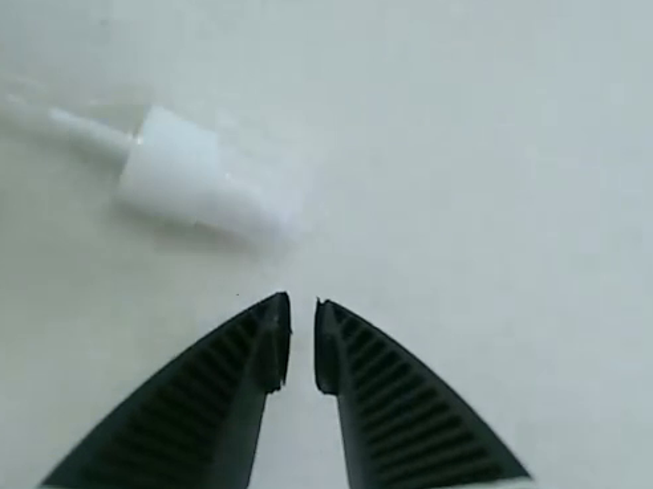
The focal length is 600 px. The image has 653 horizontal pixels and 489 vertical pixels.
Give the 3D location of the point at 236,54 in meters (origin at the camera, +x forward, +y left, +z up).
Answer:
(0.150, 0.022, 0.047)

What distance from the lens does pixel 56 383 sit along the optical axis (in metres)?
0.176

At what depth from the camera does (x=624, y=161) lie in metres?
0.169

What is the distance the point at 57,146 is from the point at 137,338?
0.057 m

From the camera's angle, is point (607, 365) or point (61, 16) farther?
point (607, 365)

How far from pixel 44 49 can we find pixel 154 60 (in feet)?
0.088

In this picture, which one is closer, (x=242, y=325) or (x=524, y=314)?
(x=242, y=325)

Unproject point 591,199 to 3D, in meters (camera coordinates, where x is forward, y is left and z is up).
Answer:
(0.171, -0.076, 0.013)

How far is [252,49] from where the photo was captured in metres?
0.150

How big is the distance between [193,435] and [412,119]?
0.330 ft

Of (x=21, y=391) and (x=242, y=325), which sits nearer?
(x=242, y=325)

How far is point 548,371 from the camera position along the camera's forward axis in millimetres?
190

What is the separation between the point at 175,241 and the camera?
0.548ft

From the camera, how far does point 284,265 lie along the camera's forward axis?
170 millimetres

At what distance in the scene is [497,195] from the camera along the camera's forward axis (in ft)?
0.550

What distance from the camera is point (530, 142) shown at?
16.4 centimetres

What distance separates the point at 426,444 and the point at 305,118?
0.093 metres

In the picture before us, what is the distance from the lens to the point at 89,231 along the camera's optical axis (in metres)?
0.164

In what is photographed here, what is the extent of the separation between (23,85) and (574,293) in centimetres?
16.3

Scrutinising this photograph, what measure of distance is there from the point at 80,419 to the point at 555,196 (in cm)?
15.4

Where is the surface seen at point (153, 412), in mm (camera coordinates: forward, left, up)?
(97, 28, -27)
